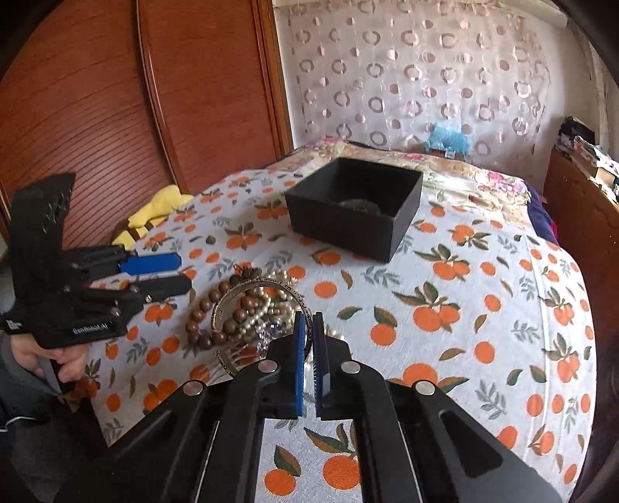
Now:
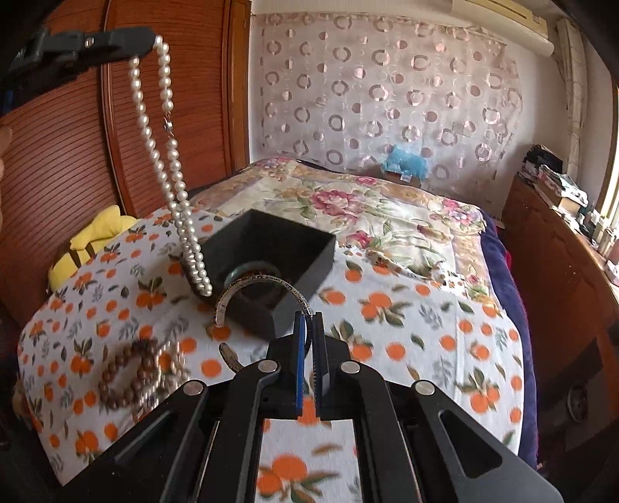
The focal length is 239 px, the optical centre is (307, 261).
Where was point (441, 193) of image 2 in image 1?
[485, 167]
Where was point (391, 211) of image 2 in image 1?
[442, 184]
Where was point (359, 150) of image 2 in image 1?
[402, 130]
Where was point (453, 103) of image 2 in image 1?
[486, 79]
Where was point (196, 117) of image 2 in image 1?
[242, 103]
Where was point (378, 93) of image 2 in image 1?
[413, 72]
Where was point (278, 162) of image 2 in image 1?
[327, 143]
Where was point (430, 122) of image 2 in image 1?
[466, 98]
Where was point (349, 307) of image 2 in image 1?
[441, 234]
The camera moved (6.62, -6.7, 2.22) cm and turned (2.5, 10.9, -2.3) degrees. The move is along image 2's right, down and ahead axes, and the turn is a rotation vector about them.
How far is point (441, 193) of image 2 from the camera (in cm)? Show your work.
In image 1: (485, 167)
Lens distortion: too large to triangulate
Depth: about 172.4 cm
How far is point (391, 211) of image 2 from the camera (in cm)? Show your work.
In image 1: (442, 184)
Lens distortion: too large to triangulate
Depth: about 104.5 cm
